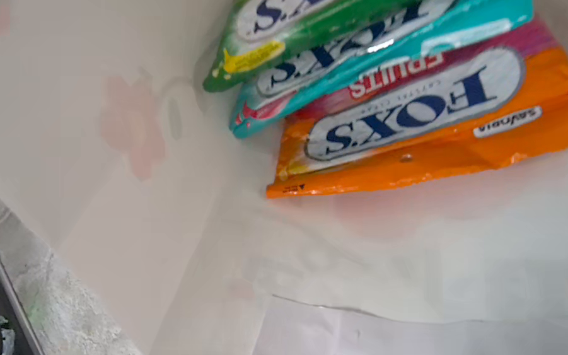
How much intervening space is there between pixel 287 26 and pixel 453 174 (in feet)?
0.31

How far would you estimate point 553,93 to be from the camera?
198 mm

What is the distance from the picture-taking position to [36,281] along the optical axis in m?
0.41

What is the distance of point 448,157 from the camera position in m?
0.21

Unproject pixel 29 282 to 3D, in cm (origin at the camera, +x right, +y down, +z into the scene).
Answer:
(-27.5, 10.6, 40.8)

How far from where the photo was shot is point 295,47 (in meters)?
0.21

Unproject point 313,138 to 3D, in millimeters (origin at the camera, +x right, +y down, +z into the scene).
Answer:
(13, -18, 246)

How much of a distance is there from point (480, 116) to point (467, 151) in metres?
0.01

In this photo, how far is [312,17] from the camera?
0.649 feet

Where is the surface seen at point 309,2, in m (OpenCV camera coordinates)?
(0.008, -0.071, 0.200)

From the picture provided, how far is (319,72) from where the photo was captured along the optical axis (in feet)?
0.71

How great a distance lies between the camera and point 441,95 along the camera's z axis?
0.724ft

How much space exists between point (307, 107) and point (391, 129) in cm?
5.4

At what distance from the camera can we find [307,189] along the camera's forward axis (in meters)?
0.22

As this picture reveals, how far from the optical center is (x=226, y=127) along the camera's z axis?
9.41 inches

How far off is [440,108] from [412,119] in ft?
0.04
